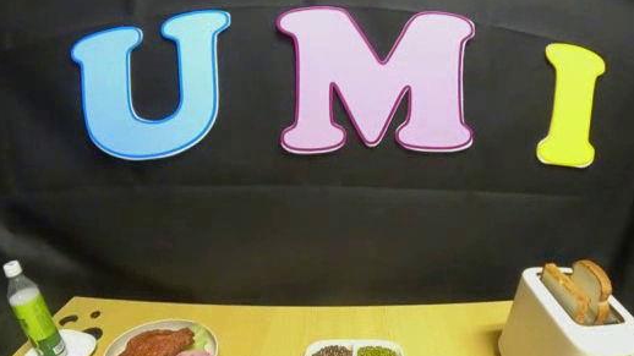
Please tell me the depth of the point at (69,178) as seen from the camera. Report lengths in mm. Roughly 758 millimetres
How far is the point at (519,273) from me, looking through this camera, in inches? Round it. Roughly 31 inches
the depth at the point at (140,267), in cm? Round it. Roughly 80 centimetres
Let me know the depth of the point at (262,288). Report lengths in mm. Roughly 800 millimetres
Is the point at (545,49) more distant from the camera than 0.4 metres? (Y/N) Y
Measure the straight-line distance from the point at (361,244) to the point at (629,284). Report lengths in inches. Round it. Roughly 30 inches
